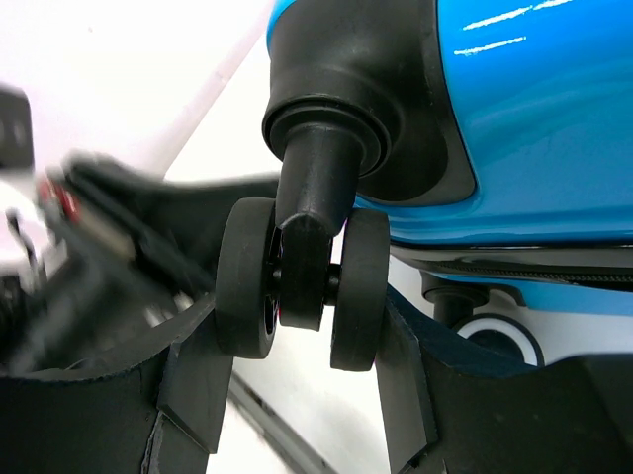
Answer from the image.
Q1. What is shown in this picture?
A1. A close-up wrist-camera view shows two black gripper fingers around a black twin-wheeled caster attached to a glossy blue object, with a pale surface and blurry dark equipment behind.

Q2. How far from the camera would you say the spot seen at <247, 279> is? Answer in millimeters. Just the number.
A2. 111

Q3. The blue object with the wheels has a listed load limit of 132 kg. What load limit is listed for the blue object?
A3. Its listed load limit is 132 kg.

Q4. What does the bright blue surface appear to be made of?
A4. Shiny, hard plastic

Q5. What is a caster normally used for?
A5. It lets the object it is attached to roll easily in different directions.

